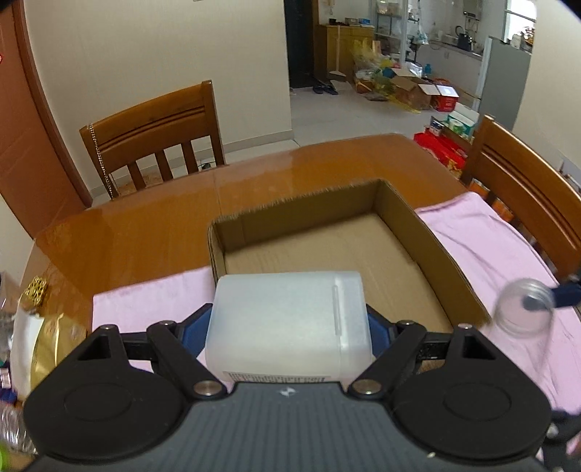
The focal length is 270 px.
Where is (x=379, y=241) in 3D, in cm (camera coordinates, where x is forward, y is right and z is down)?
(36.2, 12.9, -0.3)

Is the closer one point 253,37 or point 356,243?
point 356,243

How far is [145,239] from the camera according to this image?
0.41m

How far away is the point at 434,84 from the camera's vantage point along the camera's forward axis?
7.989 ft

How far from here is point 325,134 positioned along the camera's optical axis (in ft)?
7.04

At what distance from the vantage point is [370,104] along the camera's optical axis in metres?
2.65

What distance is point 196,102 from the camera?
0.62m

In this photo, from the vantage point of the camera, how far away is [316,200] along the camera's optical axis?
13.89 inches

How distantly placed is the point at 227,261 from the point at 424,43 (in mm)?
4538

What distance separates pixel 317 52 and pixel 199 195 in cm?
358.3

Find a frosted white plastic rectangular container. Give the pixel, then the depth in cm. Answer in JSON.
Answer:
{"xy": [291, 320], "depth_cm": 12.5}

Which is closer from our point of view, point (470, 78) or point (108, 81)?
point (108, 81)

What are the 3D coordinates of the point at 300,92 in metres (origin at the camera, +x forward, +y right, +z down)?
(2.938, 0.166, -1.855)

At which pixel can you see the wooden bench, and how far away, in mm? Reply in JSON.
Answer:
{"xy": [155, 129], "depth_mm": 610}

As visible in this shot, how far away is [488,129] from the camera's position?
0.44m

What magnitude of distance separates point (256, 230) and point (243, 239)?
0.071 ft

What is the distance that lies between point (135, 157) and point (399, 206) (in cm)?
66.2

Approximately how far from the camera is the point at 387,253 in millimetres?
349

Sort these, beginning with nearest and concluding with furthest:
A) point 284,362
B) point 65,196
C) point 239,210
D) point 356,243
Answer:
point 284,362, point 356,243, point 239,210, point 65,196
